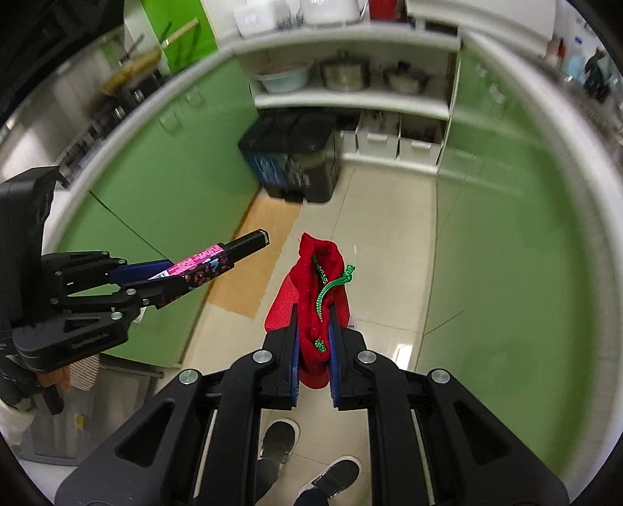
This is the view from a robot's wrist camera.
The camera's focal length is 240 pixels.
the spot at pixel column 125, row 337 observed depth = 9.7 centimetres
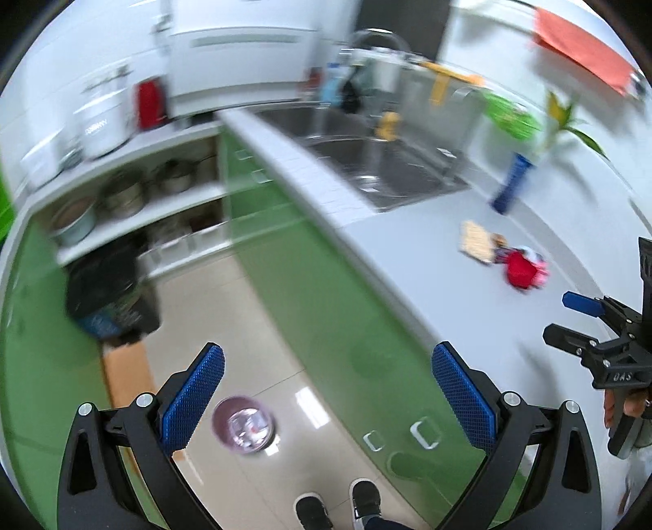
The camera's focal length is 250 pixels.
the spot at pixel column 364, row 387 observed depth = 56.2 centimetres
